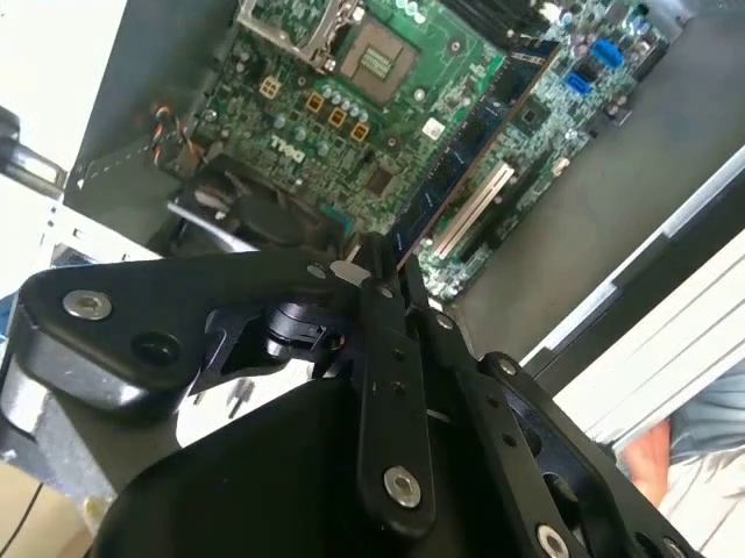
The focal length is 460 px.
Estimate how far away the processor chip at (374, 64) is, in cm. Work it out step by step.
Real size ≈ 4.0 cm
Opposite edges: (359, 87), (395, 34)
Apparent size = √((395 − 359)² + (87 − 34)²) = 64 px
Depth = focal length × real size / apparent size = 460 × 4.0 / 64 = 28.8 cm
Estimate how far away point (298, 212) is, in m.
0.29
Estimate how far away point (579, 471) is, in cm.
8.9
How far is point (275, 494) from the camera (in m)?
0.06
